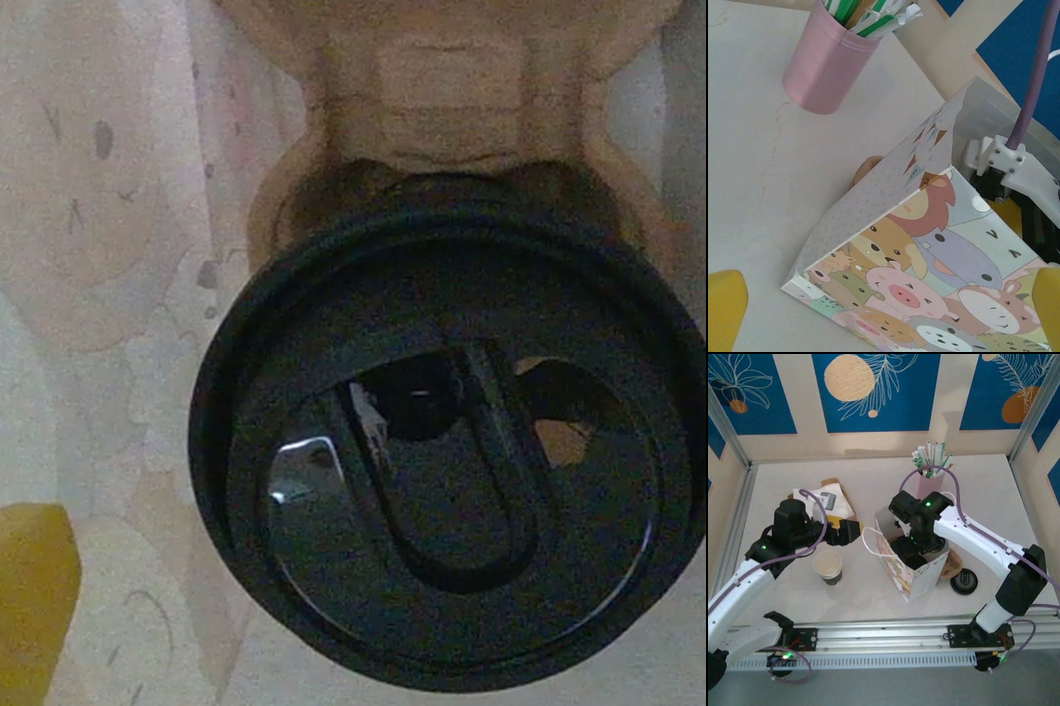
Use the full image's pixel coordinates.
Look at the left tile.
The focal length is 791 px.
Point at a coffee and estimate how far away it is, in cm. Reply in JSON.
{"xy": [454, 454], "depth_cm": 11.8}
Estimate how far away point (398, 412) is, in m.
0.116
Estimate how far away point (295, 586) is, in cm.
12.7
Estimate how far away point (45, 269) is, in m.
0.138
